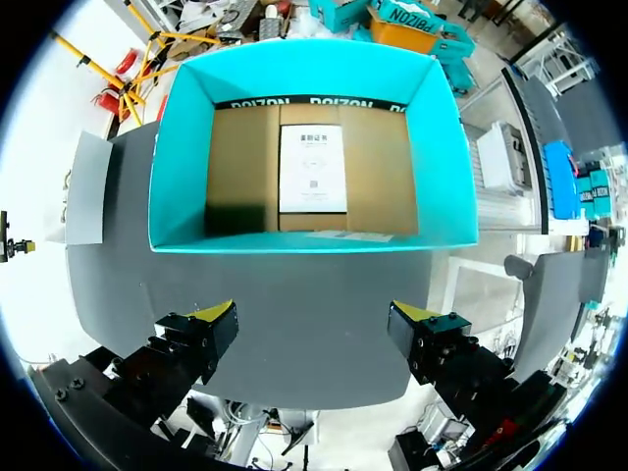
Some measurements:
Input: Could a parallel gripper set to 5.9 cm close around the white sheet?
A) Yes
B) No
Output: B)
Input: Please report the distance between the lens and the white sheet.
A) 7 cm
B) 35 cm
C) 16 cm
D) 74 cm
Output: B)
